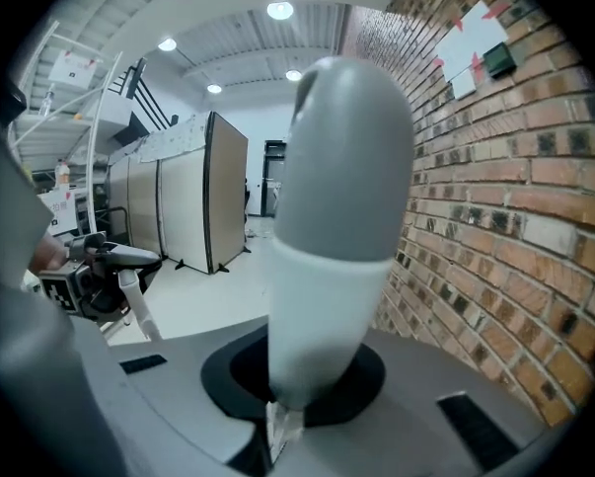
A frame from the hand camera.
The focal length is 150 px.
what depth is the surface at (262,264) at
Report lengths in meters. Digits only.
1.988
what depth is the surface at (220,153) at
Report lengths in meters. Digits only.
1.377
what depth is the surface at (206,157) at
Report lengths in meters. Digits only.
1.216
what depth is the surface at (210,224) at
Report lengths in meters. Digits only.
1.436
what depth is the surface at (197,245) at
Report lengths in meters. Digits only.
1.464
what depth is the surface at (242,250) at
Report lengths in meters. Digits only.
2.268
